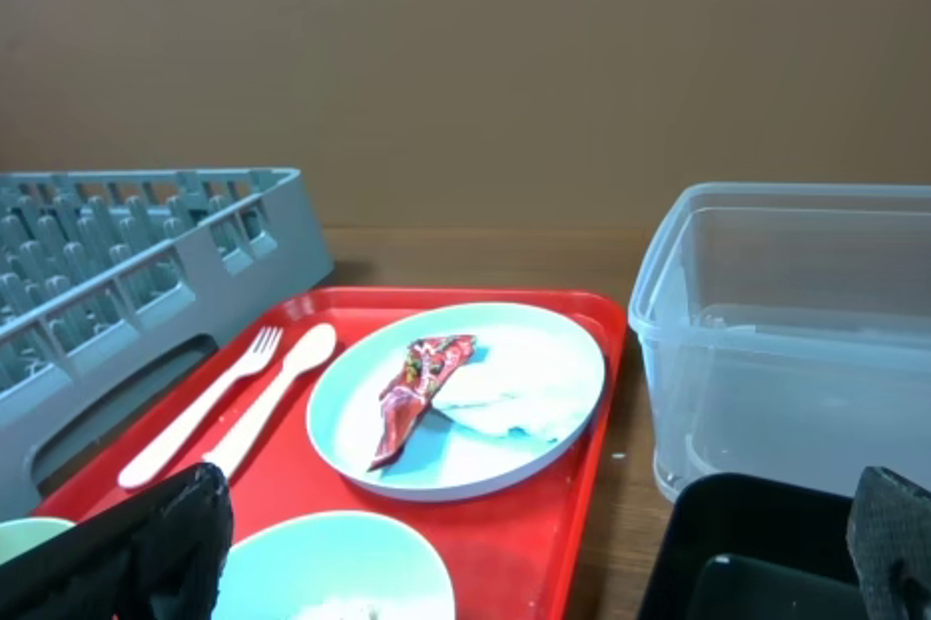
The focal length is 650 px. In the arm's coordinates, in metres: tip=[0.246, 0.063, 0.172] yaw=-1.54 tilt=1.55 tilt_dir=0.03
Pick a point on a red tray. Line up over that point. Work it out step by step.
Red tray: pixel (503, 537)
Spot straight below the gripper: below the picture
Gap right in the picture ≈ -0.039 m
Gap up in the picture ≈ 0.153 m
Picture right, in the arm's axes = (cos(yaw), sin(yaw)) = (cos(-1.54), sin(-1.54)) = (0.031, -1.000)
Picture up, in the arm's axes = (-sin(yaw), cos(yaw)) = (1.000, 0.031)
Move = gap right × picture right + gap up × picture up = -0.039 × (0.031, -1.000) + 0.153 × (1.000, 0.031) = (0.152, 0.044) m
Target = tip + move = (0.246, 0.063) + (0.152, 0.044) = (0.398, 0.107) m
Distance to move = √(0.152² + 0.044²) = 0.158 m
Lined up to begin with (within 0.02 m)? 0.158 ≥ 0.02, so no
